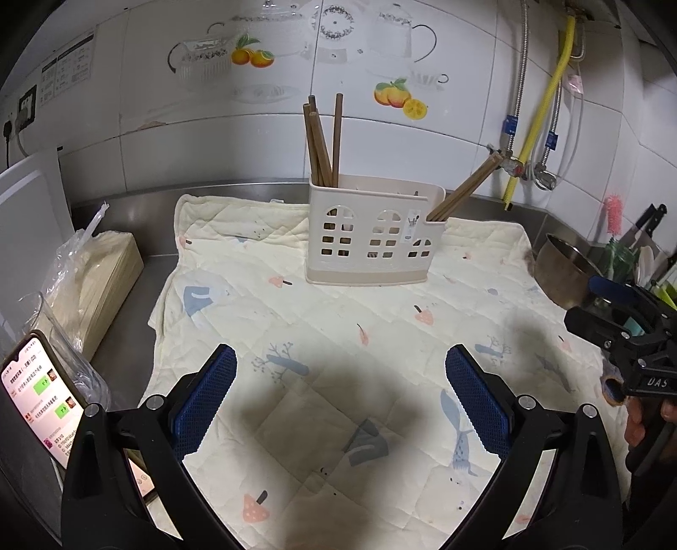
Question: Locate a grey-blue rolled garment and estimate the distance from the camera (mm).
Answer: not in this picture

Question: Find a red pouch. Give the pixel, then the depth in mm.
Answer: not found

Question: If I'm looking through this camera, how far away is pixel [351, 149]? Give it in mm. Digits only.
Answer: 372

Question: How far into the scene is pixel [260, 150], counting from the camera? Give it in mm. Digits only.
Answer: 344

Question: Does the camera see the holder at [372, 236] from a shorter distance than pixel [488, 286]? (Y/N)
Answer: Y

